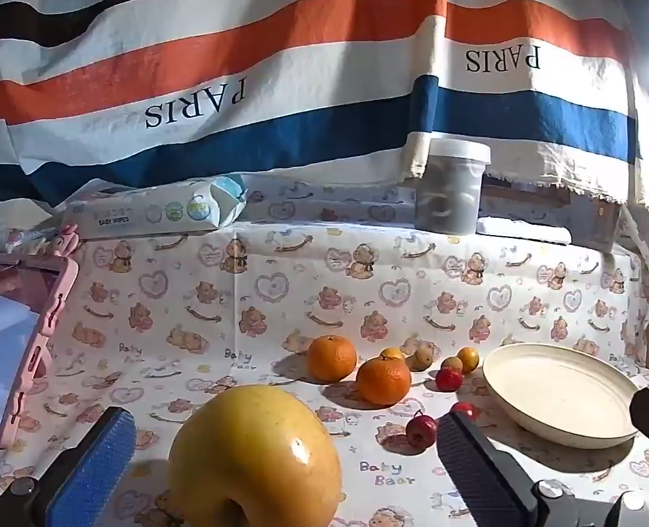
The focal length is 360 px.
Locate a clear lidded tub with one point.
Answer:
(451, 190)

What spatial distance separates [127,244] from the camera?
354mm

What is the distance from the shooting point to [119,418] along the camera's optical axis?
8.5 centimetres

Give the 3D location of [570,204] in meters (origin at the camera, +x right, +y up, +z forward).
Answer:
(0.376, 0.101, 0.445)

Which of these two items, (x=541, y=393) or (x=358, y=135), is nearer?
(x=541, y=393)

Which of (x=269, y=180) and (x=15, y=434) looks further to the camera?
(x=269, y=180)

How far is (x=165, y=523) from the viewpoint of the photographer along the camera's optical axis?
0.491 feet

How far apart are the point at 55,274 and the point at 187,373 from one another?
171mm

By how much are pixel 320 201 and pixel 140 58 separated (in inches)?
11.71

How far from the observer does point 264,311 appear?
1.229 ft

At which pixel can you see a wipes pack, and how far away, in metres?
(158,211), 0.341 metres

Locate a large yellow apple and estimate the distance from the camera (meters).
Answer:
(255, 471), 0.122 meters

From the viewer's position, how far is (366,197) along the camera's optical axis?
20.25 inches

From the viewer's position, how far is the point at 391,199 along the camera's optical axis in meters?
0.520

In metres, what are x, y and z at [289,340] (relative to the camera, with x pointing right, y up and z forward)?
(-0.038, -0.084, 0.381)

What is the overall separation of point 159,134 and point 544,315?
52.0cm

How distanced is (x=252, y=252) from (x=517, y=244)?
31.0 cm

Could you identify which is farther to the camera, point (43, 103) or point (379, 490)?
point (43, 103)

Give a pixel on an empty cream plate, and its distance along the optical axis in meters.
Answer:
[558,393], 0.296 meters

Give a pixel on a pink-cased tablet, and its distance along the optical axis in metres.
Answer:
[7,347], 0.225 metres

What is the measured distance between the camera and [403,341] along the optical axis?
39.0 cm

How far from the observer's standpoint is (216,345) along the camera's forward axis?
375 mm
